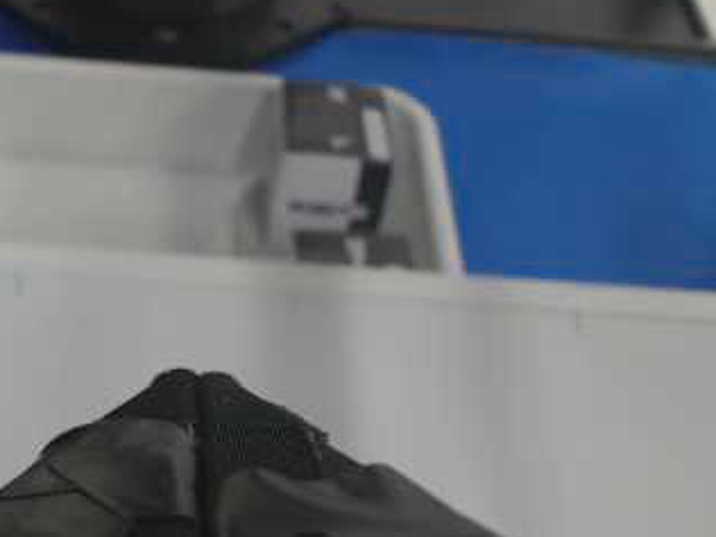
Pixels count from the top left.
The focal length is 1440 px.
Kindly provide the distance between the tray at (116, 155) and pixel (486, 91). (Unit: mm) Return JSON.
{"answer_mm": 201}
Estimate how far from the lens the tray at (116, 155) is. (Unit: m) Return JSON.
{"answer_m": 0.661}
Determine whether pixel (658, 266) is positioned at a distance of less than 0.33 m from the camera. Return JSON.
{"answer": false}
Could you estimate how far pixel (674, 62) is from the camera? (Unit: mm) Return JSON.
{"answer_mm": 808}
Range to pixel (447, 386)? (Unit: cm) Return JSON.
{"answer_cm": 48.5}
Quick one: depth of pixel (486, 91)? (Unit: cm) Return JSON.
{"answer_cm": 75.1}
